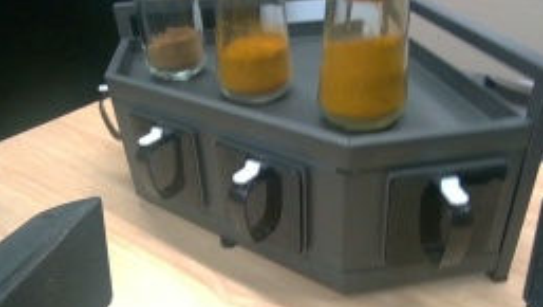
Q: Is the spot at pixel (x=77, y=149) nearer to the camera than the rack seen at (x=358, y=193), or the other way round?
(A) the rack seen at (x=358, y=193) (B) the spot at pixel (x=77, y=149)
A: A
Q: distance from camera to the spot at pixel (x=501, y=214)?
(A) 32.7 cm (B) 19.2 cm
A: A
Q: What's the distance to the spot at pixel (x=210, y=161) from the camera position?
(A) 6.8 cm (B) 12.1 cm (C) 21.4 cm (D) 38.0 cm
A: D
Q: Checking: how far is the spot at pixel (x=75, y=130) from the rack seen at (x=358, y=193)?
(A) 51.7 cm (B) 104.3 cm (C) 210.7 cm (D) 425.5 cm
A: A
Q: Can you tell how far the spot at pixel (x=87, y=130) is from the camera?
(A) 41.0 cm (B) 68.3 cm
A: B
